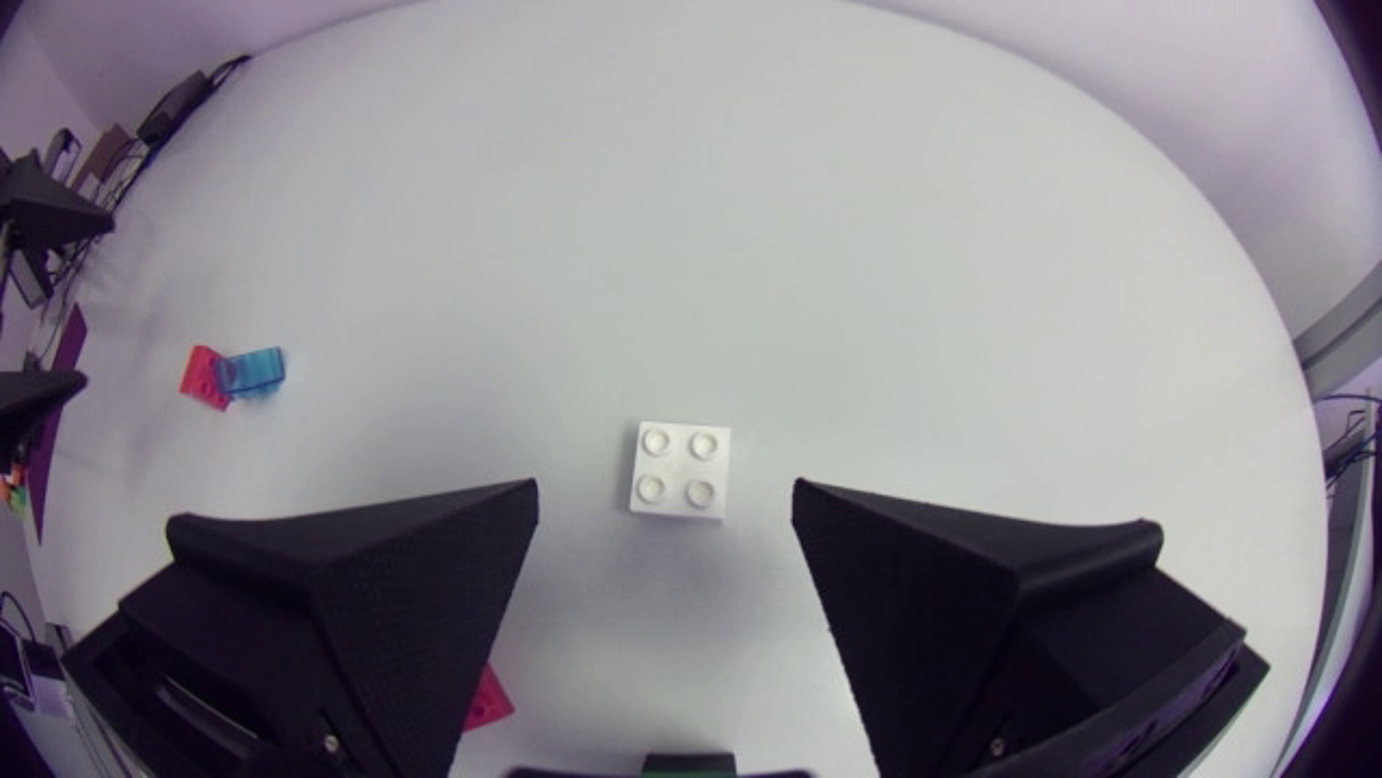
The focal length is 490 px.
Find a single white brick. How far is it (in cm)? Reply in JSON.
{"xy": [681, 470], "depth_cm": 16.2}
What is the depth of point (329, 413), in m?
0.201
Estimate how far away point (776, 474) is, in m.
0.176
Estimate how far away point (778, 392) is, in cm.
18.9
